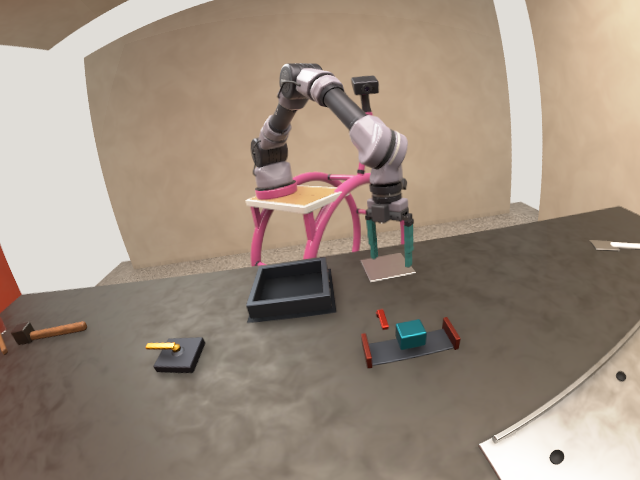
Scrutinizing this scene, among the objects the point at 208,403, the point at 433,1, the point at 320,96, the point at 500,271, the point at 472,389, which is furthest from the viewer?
the point at 433,1

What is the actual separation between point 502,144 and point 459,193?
843 mm

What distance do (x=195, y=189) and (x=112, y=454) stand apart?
9.783ft

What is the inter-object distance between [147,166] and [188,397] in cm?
313.9

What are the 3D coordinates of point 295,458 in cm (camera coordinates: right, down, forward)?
(-3.5, 31.5, 33.3)

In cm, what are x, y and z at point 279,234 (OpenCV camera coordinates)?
(-45.0, -6.1, 319.6)

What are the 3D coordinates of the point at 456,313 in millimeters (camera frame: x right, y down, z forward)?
(299, 161, 572)

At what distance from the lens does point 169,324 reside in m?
0.684

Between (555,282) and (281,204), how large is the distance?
3.020 feet

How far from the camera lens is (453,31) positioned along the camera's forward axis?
2344 millimetres

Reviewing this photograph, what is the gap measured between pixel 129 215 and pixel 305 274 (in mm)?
3207

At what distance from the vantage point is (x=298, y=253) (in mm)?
3041

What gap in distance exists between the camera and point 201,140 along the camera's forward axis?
9.050 ft

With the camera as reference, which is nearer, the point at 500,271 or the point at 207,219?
the point at 500,271

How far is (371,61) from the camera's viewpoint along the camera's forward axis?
2508 millimetres

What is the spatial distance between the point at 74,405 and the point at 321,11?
3317mm

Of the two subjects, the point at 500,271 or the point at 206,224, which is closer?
the point at 500,271

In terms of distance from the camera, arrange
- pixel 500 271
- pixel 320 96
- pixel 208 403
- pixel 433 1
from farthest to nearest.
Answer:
pixel 433 1 → pixel 500 271 → pixel 320 96 → pixel 208 403

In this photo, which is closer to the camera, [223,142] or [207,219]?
[223,142]

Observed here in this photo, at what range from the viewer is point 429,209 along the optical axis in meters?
3.135

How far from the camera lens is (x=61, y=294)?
3.058 feet

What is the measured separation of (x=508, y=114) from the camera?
2697 millimetres

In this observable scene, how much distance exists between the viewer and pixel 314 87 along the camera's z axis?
633 millimetres
